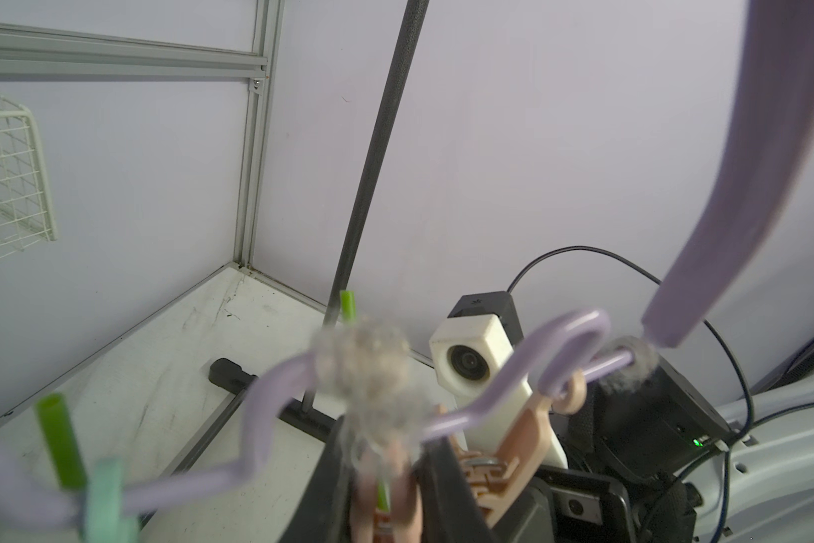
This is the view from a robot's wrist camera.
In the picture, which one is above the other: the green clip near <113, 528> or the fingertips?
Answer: The fingertips.
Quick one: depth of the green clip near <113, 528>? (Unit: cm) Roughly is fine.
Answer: Roughly 6 centimeters.
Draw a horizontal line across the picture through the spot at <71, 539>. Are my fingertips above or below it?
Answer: Above.
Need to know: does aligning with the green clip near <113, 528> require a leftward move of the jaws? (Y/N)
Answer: Y
